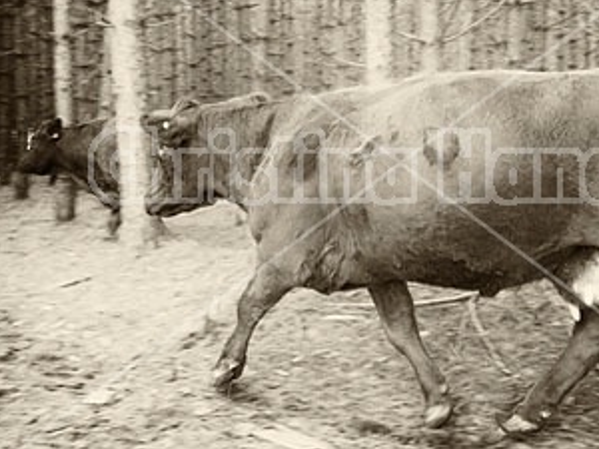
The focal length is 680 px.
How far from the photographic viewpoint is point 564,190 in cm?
407

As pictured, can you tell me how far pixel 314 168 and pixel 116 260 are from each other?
501cm

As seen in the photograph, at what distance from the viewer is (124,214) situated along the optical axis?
9759mm

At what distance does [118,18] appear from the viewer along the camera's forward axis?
29.5ft

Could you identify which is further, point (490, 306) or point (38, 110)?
point (38, 110)

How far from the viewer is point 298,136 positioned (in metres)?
5.45

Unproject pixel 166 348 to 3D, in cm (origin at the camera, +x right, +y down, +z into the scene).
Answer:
(-115, 109, 641)

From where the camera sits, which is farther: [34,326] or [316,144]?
[34,326]

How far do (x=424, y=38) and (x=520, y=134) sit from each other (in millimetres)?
4626

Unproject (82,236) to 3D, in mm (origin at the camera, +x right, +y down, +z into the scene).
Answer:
(-3475, 157, 11773)

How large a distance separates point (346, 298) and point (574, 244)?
3.77 meters

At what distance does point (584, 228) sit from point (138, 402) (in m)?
3.43

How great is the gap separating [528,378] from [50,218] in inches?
433

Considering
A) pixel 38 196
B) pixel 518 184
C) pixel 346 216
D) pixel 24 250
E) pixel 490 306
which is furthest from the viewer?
pixel 38 196

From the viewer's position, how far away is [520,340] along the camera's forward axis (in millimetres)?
6201

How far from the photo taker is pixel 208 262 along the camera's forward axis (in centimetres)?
921

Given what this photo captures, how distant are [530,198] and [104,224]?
33.0ft

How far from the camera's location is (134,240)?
9.73m

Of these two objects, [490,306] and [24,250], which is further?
[24,250]

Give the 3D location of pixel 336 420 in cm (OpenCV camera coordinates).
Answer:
(29, 140, 505)

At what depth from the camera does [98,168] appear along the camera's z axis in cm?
1256

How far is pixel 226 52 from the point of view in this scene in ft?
91.5

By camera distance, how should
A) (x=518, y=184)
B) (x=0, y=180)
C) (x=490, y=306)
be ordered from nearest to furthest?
(x=518, y=184) → (x=490, y=306) → (x=0, y=180)
